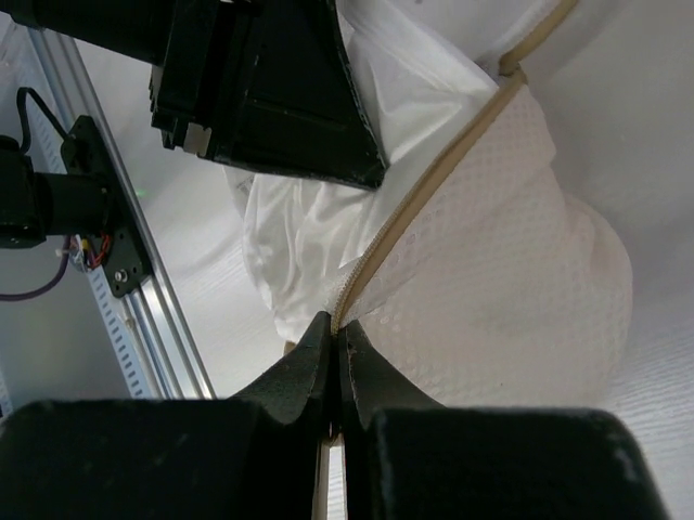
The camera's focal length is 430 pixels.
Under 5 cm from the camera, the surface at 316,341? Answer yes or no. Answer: no
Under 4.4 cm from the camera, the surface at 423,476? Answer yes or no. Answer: yes
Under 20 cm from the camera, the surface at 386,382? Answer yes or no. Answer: yes
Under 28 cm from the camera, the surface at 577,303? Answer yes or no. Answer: yes
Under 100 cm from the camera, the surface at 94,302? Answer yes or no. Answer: yes
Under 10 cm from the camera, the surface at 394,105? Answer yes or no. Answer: no
